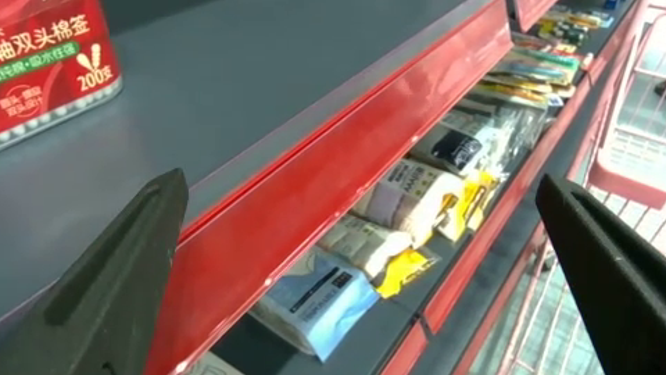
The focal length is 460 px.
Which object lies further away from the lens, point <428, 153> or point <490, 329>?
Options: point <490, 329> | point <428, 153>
point <490, 329>
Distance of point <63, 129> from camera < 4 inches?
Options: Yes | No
No
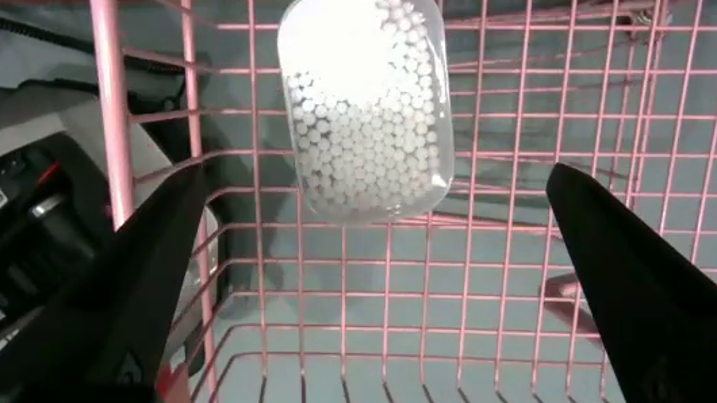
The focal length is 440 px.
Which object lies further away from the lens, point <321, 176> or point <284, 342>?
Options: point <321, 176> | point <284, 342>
point <284, 342>
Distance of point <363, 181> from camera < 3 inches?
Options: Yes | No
No
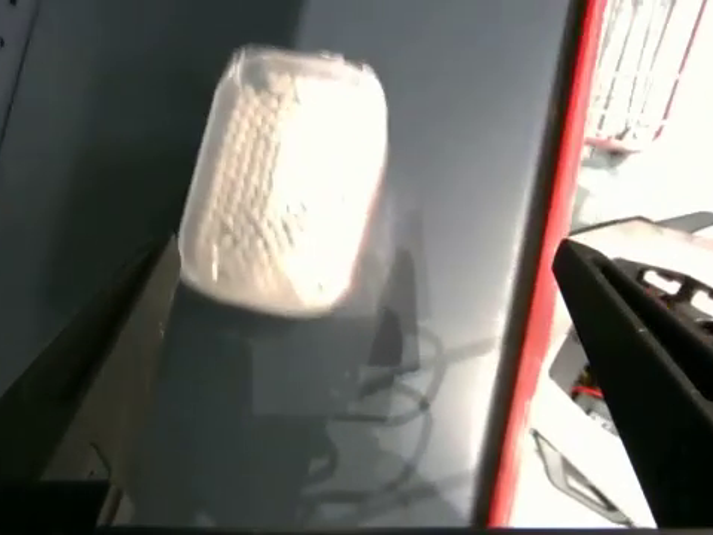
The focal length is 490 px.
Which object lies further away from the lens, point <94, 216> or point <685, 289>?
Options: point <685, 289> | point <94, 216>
point <685, 289>
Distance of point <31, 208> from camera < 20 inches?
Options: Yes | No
Yes
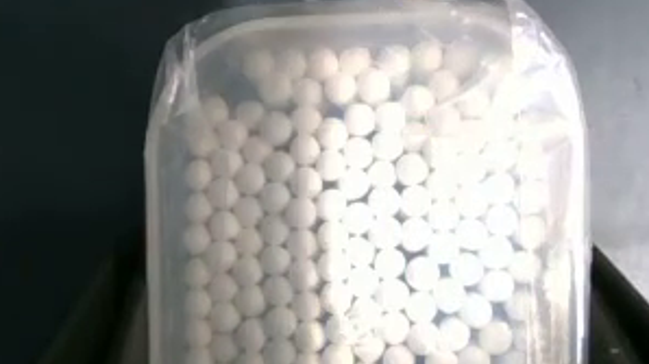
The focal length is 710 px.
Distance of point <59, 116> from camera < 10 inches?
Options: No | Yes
Yes
